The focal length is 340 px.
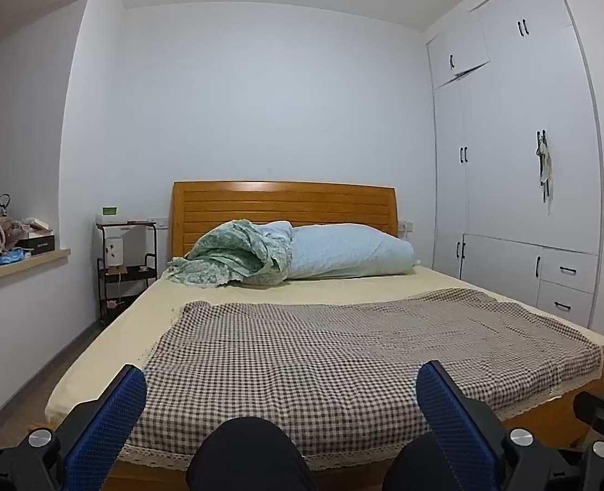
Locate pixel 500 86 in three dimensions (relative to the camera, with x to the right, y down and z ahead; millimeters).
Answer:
(1366, -1105, 1845)

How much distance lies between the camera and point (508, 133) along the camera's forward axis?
72.91 inches

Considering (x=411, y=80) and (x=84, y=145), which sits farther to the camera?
(x=411, y=80)

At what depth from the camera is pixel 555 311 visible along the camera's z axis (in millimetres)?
1492

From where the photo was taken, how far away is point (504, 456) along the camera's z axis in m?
0.07

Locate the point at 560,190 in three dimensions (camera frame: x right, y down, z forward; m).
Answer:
(1.443, -0.339, 1.461)

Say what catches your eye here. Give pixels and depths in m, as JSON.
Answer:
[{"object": "rumpled green quilt", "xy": [240, 255], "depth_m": 1.609}, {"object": "checked cover", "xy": [339, 354], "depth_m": 0.796}, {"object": "black shelf cart", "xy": [125, 266], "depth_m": 2.048}, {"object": "blue pillow", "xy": [350, 253], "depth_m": 1.907}]

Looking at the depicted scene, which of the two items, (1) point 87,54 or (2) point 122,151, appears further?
(2) point 122,151

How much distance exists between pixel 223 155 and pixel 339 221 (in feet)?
3.29

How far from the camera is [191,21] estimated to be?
7.381 ft

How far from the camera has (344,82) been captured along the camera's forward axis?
2570mm

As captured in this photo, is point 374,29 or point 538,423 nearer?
point 538,423

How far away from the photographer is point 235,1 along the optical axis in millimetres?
2300

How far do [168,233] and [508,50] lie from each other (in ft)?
9.04

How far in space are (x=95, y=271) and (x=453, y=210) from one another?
2.76 meters

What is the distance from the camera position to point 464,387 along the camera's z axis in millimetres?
625

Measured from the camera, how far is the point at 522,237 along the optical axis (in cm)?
179.8

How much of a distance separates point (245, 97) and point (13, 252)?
6.333ft
